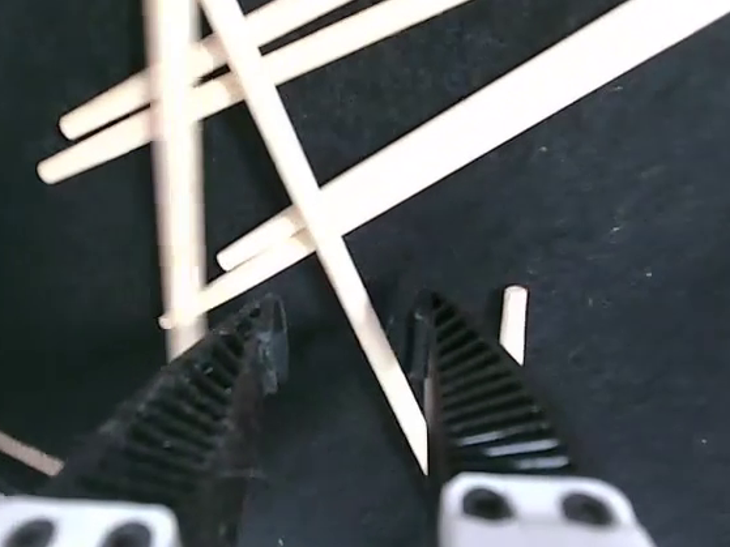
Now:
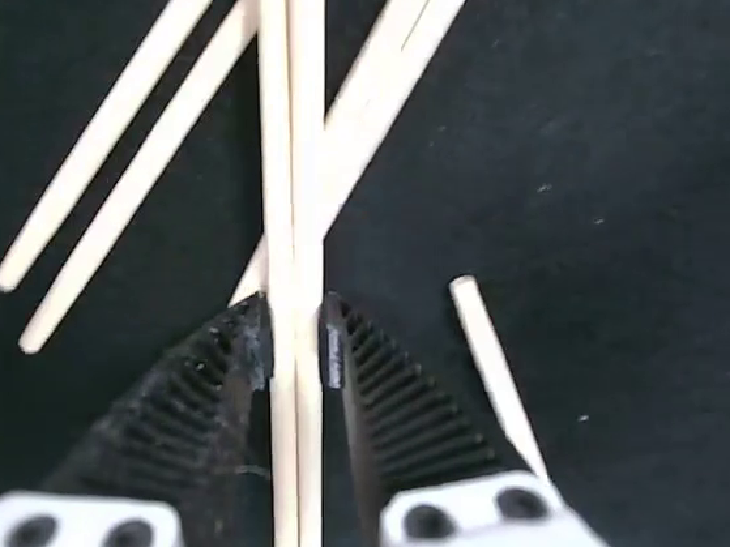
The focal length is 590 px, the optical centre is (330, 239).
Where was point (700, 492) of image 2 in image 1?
hidden
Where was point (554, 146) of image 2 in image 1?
[641, 193]
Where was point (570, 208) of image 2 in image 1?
[631, 252]
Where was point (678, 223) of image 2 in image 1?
[712, 294]
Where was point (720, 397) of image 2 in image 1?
[680, 450]
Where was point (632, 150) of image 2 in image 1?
[703, 219]
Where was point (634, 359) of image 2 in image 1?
[626, 398]
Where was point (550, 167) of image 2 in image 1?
[630, 211]
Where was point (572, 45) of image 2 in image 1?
[695, 108]
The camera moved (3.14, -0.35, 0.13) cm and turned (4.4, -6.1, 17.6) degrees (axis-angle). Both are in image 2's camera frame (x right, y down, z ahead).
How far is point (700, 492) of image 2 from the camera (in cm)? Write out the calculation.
Match in image 1: hidden, so can't triangulate
Depth ≈ 15.5 cm
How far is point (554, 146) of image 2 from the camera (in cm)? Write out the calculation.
Match in image 1: (641, 193)
Lens distortion: small
Corrected for the turn = (641, 193) rotated by (-4.4, 6.1, -17.6) degrees = (698, 130)
Parallax in x = 698 − 554 = 144 px
Pixels from centre = 698 − 330 = 368 px
Depth = (focal length × move right − pixels from centre × move ahead) / parallax = (590 × 3.14 − 368 × 0.13) / 144 = (1852.6 − 47.84) / 144 = 1804.76 / 144 = 12.5 cm
